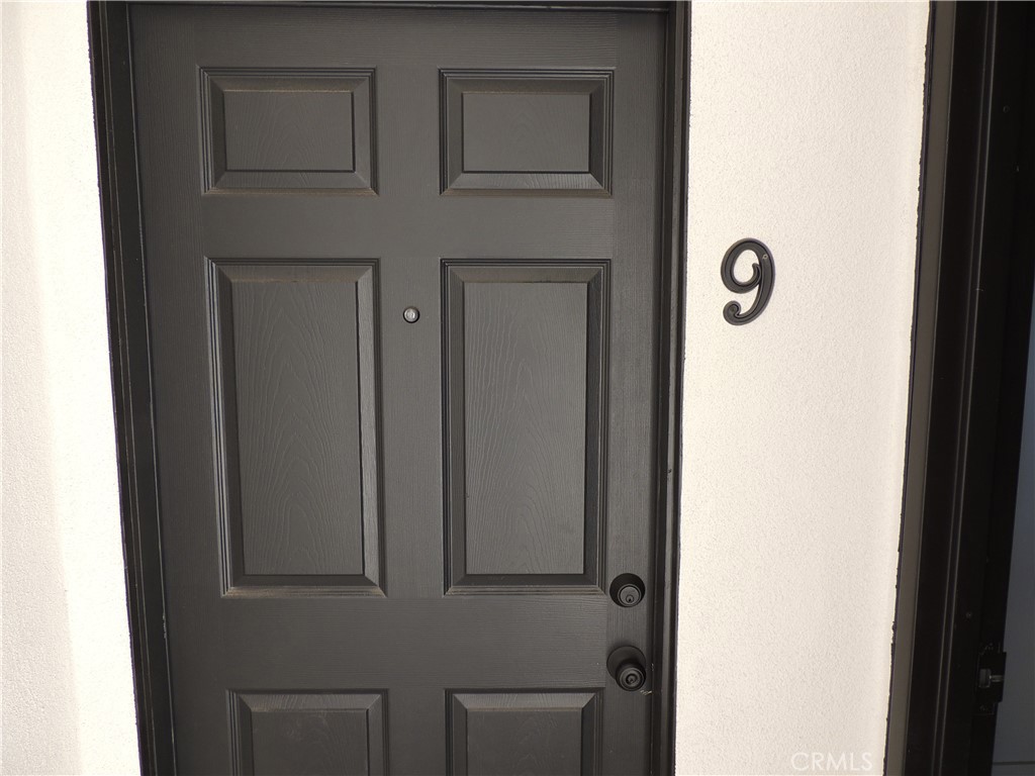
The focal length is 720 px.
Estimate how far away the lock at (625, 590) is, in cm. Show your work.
Edge pixels: (609, 590), (645, 590)
Actual span ≈ 6.6 cm
Span in the image = 645 - 609 = 36 px
Depth = focal length · actual span / span in the image = 720 · 6.6 / 36 = 132.0 cm
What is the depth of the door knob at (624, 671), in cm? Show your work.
Edge pixels: (628, 645), (627, 691)
Actual span ≈ 8.3 cm
Span in the image = √((628 - 627)² + (691 - 645)²) = 46 px
Depth = focal length · actual span / span in the image = 720 · 8.3 / 46 = 129.9 cm
